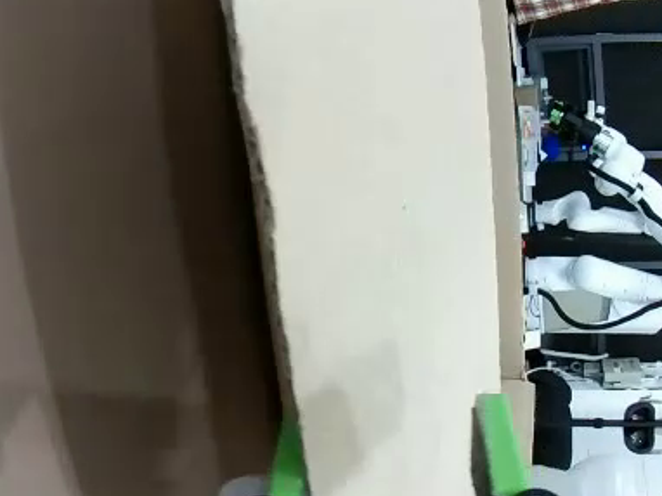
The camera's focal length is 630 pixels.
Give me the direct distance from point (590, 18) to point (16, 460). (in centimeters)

437.8

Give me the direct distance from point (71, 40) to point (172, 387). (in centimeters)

11.5

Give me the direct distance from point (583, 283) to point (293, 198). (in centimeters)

184.9

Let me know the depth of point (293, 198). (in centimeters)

12.2

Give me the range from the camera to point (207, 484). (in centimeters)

21.8

